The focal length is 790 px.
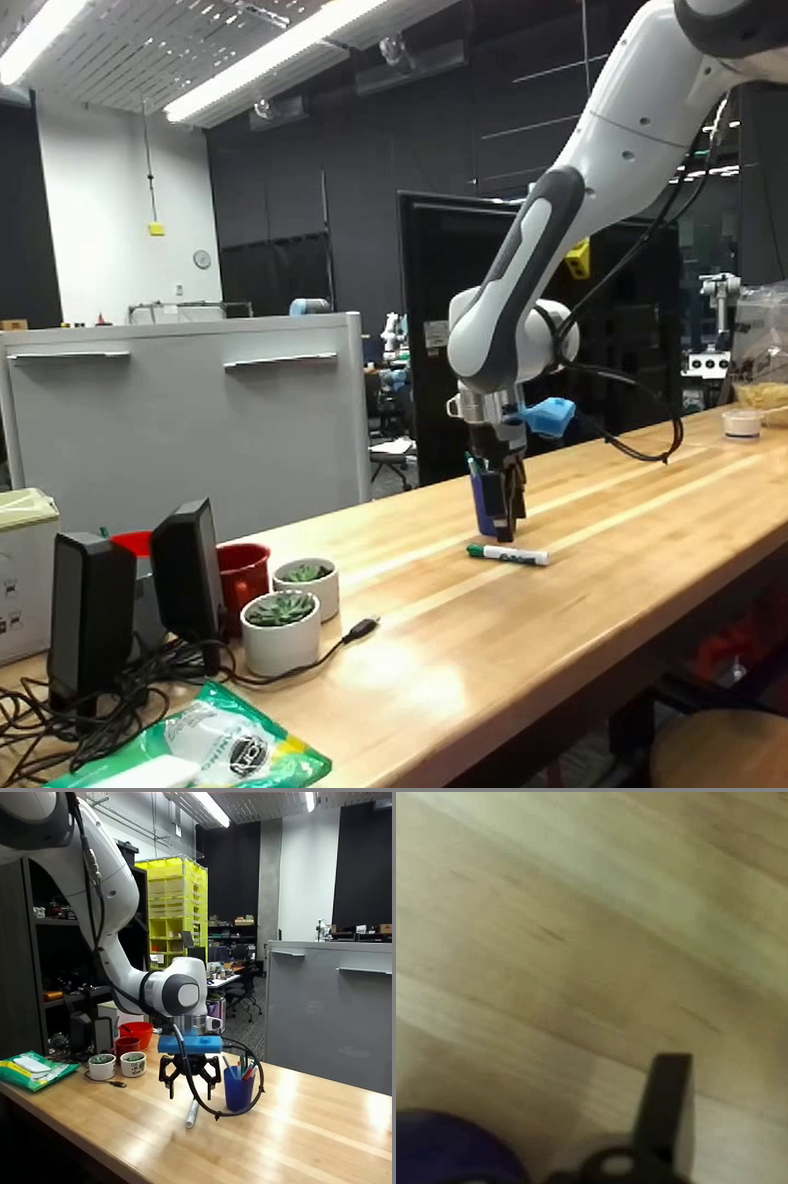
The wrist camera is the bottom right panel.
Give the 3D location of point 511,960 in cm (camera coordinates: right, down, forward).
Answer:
(-2.0, -0.7, 21.4)

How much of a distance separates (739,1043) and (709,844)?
0.170 feet

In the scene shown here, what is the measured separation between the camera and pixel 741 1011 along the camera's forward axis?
20.2 cm

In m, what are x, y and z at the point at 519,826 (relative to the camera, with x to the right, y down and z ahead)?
(-0.017, -0.040, 0.206)

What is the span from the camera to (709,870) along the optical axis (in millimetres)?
196

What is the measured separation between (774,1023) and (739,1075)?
0.056 ft

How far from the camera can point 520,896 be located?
210 millimetres

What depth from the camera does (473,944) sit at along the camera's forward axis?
8.48 inches

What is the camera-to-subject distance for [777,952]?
196 millimetres

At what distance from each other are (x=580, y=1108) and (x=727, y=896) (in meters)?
0.07

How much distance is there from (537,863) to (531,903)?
0.01m

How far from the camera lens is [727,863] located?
0.639ft

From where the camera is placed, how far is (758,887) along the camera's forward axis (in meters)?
0.19

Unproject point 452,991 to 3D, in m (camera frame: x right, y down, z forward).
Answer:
(-0.035, 0.001, 0.220)

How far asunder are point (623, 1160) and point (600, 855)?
10.4cm

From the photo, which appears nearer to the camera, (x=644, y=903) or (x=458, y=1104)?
(x=644, y=903)

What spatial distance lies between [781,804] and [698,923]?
0.04 metres

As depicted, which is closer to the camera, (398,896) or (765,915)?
(765,915)

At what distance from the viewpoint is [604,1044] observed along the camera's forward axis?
213 millimetres

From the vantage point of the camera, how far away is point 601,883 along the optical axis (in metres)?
0.20
